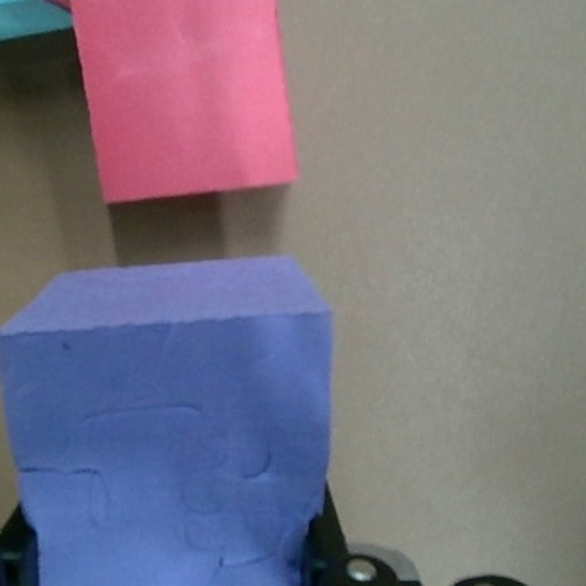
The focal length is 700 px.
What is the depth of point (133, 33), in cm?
19.7
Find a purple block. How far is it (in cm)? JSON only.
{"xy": [167, 460], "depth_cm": 12.3}
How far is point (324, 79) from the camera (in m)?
0.250
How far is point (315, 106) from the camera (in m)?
0.253
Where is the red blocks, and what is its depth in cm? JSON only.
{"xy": [184, 83], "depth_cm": 19.9}
